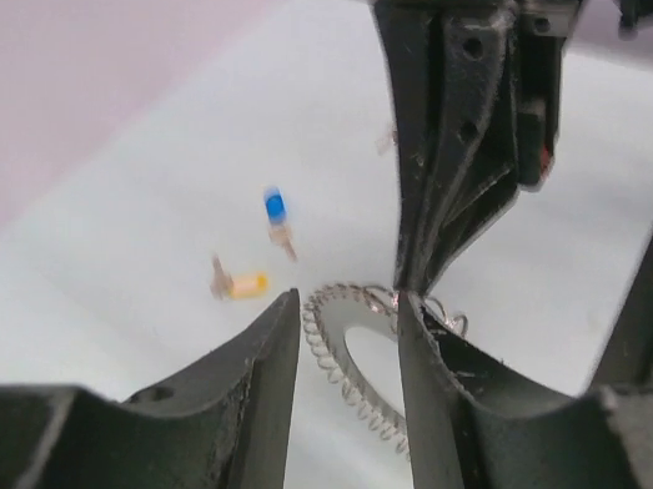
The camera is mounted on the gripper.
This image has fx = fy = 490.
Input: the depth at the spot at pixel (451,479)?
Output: 7.2 cm
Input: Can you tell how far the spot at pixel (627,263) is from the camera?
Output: 49.1 cm
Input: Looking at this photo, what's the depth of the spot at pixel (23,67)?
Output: 61.1 cm
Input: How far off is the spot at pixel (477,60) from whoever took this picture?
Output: 17.6 cm
